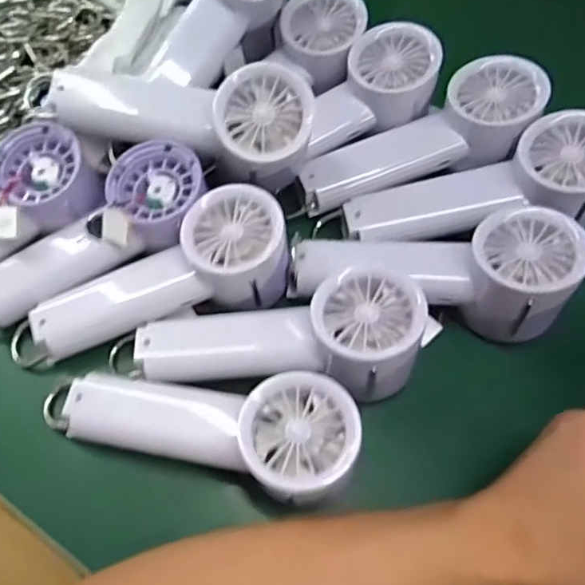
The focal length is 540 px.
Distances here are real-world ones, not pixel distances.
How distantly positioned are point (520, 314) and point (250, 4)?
28.0 centimetres

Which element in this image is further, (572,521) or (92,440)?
(92,440)

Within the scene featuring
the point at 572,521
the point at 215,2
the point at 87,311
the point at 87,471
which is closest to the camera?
the point at 572,521

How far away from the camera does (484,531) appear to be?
25.7cm

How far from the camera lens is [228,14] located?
1.337ft

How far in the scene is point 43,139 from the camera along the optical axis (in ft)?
1.21

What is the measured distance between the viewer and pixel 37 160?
36.4cm

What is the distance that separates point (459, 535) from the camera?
0.26 metres

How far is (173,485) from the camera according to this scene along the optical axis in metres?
0.31

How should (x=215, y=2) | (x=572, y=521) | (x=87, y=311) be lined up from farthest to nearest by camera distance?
(x=215, y=2) > (x=87, y=311) > (x=572, y=521)

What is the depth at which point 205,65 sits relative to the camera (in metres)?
0.42

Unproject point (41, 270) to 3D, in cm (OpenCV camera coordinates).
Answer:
(-16.5, -1.4, 34.4)

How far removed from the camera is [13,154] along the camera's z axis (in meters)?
0.36

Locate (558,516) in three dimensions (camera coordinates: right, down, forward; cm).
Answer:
(11.6, 9.9, 24.7)

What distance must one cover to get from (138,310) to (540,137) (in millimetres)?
285

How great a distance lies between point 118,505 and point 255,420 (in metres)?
0.10

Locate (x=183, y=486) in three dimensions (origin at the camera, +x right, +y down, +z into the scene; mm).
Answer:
(-64, 114, 306)

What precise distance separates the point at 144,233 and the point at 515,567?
0.907 feet

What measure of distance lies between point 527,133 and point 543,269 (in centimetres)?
9.6

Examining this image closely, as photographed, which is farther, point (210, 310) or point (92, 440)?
point (210, 310)

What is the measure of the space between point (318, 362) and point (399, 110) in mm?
205

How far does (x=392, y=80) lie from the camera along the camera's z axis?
41.3 centimetres

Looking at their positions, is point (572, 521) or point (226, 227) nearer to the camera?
point (572, 521)
